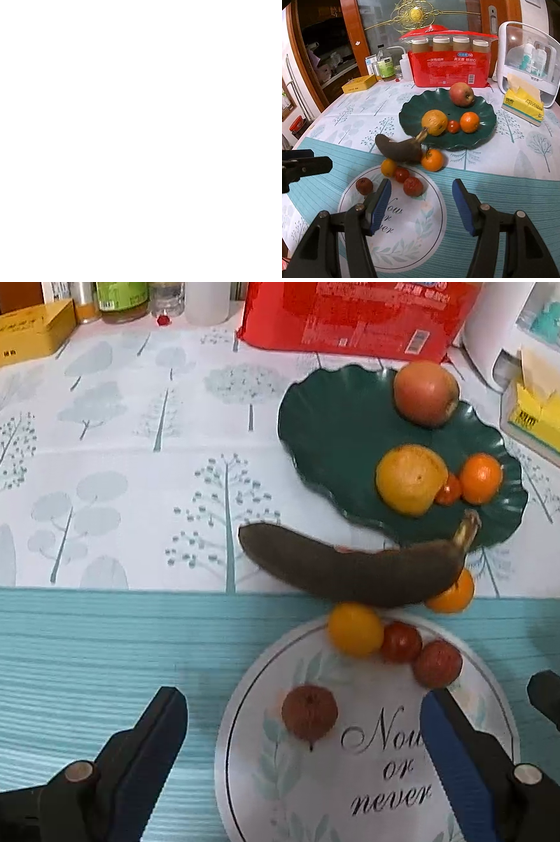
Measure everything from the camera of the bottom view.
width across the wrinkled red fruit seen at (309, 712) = 3 centimeters.
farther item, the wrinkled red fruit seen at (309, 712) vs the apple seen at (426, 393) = The apple.
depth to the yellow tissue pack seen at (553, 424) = 37 centimeters.
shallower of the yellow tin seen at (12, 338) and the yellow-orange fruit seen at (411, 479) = The yellow-orange fruit.
